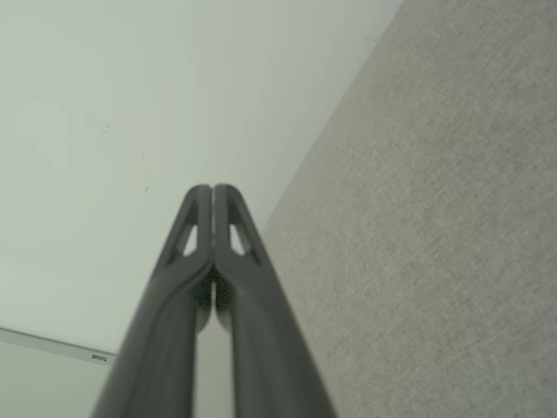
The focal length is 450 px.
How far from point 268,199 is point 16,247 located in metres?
0.551

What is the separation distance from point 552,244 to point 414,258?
0.082 meters

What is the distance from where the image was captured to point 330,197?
15.55 inches

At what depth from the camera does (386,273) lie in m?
0.289

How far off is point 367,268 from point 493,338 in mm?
106

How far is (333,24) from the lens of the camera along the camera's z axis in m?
0.580

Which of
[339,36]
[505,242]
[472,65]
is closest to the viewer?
[505,242]

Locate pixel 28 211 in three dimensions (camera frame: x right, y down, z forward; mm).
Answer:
(-484, 6, 803)

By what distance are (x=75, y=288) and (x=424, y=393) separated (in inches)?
35.45

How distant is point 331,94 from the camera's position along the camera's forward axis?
2.133 feet

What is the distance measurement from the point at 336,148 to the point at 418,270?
0.179 m

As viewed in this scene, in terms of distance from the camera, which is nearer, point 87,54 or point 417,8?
point 417,8

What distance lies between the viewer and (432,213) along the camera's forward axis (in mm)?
265

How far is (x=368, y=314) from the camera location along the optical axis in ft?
0.969

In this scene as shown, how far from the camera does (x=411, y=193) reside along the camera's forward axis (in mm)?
287

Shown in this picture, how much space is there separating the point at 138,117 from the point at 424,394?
0.571 metres

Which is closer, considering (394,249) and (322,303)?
(394,249)

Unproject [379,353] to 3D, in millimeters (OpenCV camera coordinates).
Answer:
(57, 82, 275)

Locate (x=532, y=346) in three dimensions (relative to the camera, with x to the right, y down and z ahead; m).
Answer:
(0.099, 0.054, 0.193)

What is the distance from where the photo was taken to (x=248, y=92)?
2.107 ft

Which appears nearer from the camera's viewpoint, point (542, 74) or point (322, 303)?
point (542, 74)

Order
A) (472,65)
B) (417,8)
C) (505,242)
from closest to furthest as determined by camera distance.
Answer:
(505,242) < (472,65) < (417,8)

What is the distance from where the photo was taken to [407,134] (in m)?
0.310
